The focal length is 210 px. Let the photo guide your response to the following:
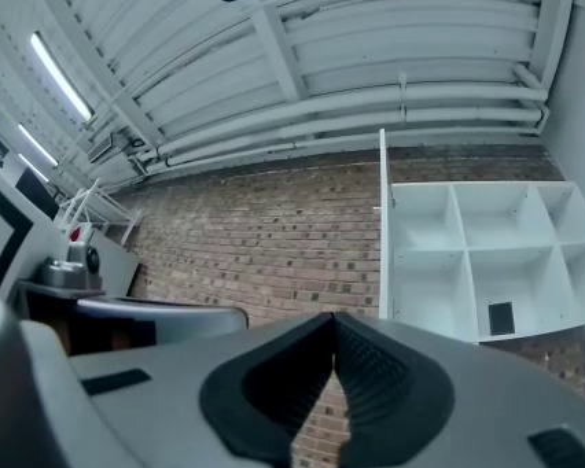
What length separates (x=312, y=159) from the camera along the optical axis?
1.598 m

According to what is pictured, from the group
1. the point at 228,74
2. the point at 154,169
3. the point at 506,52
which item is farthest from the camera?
the point at 154,169

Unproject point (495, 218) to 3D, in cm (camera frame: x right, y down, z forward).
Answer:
(101.9, -5.6, 74.5)

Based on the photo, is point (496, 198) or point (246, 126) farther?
point (246, 126)

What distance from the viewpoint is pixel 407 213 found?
0.962 metres

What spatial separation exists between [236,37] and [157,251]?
190.8 cm

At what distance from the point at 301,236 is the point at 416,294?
0.735 metres

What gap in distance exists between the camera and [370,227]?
3.675 ft

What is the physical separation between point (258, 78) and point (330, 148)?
33.50 inches

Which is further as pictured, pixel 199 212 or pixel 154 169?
pixel 154 169

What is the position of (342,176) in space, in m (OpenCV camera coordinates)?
(0.343, -0.406, 1.386)

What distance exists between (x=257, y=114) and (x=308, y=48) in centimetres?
60.9

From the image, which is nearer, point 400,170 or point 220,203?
point 400,170

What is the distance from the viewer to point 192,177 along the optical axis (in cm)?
223.7

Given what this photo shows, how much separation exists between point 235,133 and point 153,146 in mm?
1197

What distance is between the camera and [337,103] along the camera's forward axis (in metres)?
1.124

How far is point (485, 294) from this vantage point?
64.7 centimetres

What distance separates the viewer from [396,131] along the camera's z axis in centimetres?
118.6

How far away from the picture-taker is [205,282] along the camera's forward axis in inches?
56.32

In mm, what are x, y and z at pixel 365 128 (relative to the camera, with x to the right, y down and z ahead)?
(495, -746, 1279)

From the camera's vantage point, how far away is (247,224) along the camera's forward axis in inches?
59.90

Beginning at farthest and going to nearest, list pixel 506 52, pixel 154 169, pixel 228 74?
pixel 154 169 > pixel 228 74 > pixel 506 52

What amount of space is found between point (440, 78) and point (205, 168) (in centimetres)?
238.7
